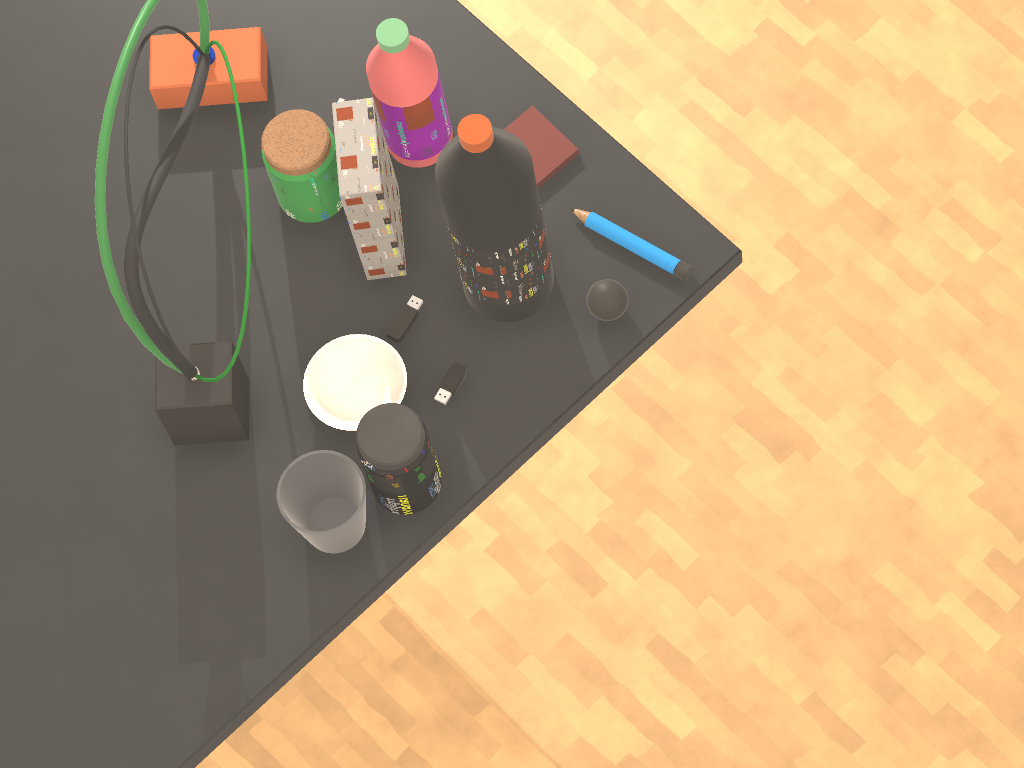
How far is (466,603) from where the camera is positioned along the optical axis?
3351 mm

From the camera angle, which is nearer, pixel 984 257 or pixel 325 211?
pixel 325 211

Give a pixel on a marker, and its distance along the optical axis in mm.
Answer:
(634,244), 2763 mm

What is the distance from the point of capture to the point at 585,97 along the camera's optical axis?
11.798ft

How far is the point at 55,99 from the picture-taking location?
114.28 inches

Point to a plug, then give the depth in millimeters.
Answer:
(404, 319), 2760 millimeters

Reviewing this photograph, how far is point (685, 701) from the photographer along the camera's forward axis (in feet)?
10.763

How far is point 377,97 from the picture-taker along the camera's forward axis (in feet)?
8.938

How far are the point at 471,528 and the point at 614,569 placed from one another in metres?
0.177

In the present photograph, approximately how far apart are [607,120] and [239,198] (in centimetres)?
84.9

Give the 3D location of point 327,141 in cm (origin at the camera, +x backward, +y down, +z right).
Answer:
(-272.5, -22.9, -17.5)

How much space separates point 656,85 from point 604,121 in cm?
8.1

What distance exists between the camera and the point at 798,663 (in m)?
3.286

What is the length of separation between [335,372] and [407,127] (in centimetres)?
24.4

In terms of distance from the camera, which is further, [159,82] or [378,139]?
[159,82]

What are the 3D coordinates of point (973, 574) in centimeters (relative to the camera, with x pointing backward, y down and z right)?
(-330.7, 21.9, 53.0)

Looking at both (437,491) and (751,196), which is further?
(751,196)

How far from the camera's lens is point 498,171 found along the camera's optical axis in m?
2.523

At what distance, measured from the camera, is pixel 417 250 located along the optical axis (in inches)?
110.19
